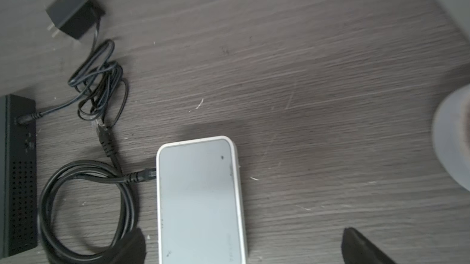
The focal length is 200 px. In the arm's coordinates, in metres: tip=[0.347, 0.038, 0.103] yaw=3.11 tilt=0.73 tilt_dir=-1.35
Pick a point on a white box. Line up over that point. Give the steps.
White box: at (199, 208)
Where the gripper would land: (265, 207)
Error right in the picture: about -0.050 m
Error up in the picture: about 0.001 m
Picture right, in the arm's axes = (cos(yaw), sin(yaw)) = (cos(3.11), sin(3.11)) = (-1.000, 0.032)
Picture up, in the arm's axes = (-sin(yaw), cos(yaw)) = (-0.032, -1.000)
Move = error right * picture right + error up * picture up = -0.050 * (-1.000, 0.032) + 0.001 * (-0.032, -1.000) = (0.050, -0.003) m
Goal = tip + move = (0.347, 0.038) + (0.050, -0.003) = (0.397, 0.035) m
Distance to move = sqrt(0.050^2 + (-0.003)^2) = 0.050 m
Lined up already (within 0.02 m)? 0.050 >= 0.02, so no
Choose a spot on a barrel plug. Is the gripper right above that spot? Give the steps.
Barrel plug: at (26, 119)
Where the gripper would land: (265, 207)
Error right in the picture: about -0.263 m
Error up in the picture: about 0.084 m
Picture right, in the arm's axes = (cos(yaw), sin(yaw)) = (cos(3.11), sin(3.11)) = (-1.000, 0.032)
Picture up, in the arm's axes = (-sin(yaw), cos(yaw)) = (-0.032, -1.000)
Move = error right * picture right + error up * picture up = -0.263 * (-1.000, 0.032) + 0.084 * (-0.032, -1.000) = (0.260, -0.092) m
Goal = tip + move = (0.347, 0.038) + (0.260, -0.092) = (0.607, -0.054) m
Distance to move = sqrt(0.260^2 + (-0.092)^2) = 0.276 m
Lined up (within 0.02 m)? 0.276 >= 0.02, so no
